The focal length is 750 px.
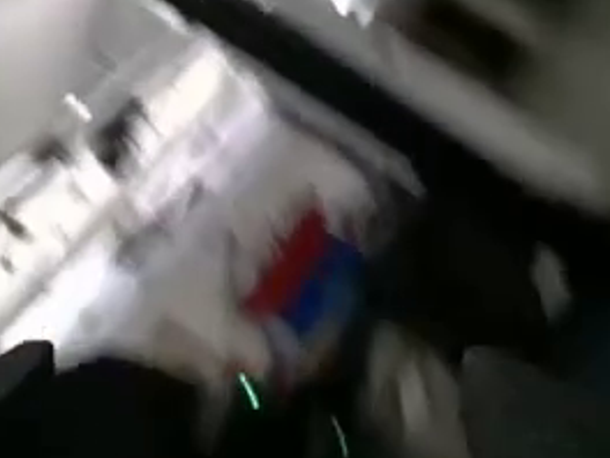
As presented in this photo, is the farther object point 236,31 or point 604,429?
point 236,31

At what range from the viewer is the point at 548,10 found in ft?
15.37

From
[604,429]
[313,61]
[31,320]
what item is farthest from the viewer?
[31,320]

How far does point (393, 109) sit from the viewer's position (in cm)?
57.6

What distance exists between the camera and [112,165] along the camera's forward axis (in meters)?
4.12

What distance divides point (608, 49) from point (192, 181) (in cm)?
242.9

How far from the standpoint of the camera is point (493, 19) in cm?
478.8

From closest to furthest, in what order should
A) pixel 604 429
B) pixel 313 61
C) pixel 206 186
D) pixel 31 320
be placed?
pixel 604 429, pixel 313 61, pixel 31 320, pixel 206 186

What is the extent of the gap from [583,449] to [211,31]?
1.778 feet

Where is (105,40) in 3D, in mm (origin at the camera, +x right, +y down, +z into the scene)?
(-1125, -1059, 4118)

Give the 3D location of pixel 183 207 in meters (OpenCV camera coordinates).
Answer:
(-0.698, -0.124, 4.238)

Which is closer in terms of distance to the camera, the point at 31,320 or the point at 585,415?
the point at 585,415

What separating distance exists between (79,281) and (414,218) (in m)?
2.43

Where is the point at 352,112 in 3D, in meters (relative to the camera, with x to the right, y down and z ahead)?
(0.034, -0.088, 0.582)

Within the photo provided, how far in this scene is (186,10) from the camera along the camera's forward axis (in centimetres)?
58.3

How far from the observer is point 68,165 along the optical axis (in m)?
3.94

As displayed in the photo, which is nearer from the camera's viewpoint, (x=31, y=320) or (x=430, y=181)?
(x=430, y=181)

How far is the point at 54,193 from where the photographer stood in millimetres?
3940

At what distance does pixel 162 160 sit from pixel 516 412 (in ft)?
14.00

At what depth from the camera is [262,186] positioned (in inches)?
173.61

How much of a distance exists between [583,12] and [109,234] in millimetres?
2992

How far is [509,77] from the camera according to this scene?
15.573ft

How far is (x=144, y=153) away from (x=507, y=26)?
2.32m
